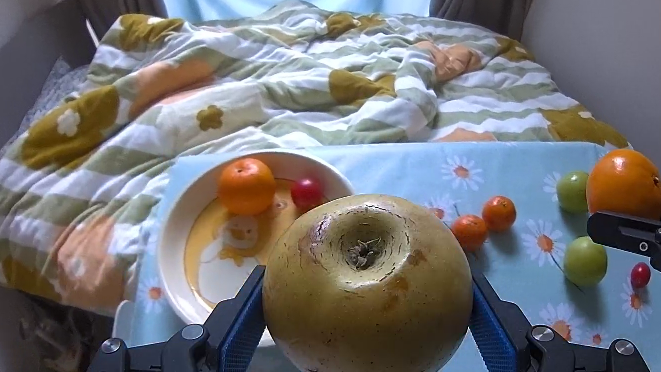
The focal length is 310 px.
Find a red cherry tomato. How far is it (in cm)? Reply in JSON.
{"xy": [305, 193], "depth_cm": 29.0}
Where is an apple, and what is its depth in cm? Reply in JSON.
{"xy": [366, 283], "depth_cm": 7.3}
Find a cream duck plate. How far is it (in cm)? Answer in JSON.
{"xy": [208, 249], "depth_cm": 26.8}
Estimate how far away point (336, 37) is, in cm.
100.2
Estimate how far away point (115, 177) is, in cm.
53.4
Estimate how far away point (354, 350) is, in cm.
6.9
